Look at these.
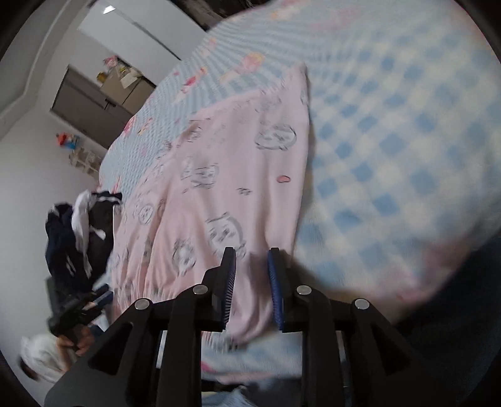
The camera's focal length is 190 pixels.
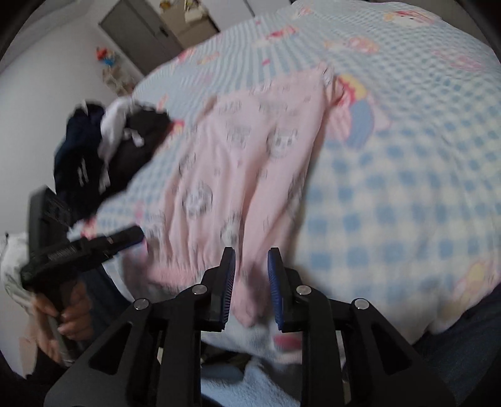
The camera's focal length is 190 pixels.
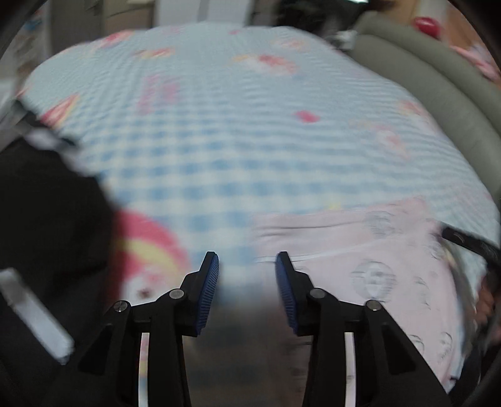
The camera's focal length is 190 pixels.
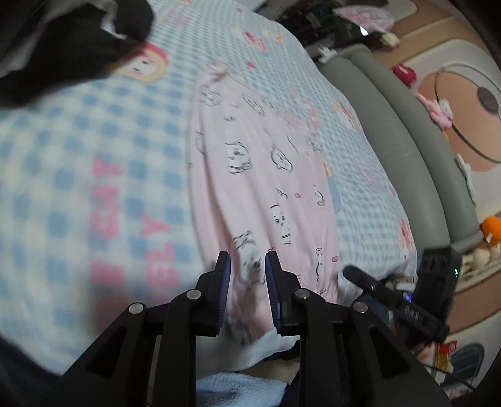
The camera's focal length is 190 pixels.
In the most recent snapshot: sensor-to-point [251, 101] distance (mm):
266
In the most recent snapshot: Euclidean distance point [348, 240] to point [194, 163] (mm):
282
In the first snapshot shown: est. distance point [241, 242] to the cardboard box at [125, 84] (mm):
2280
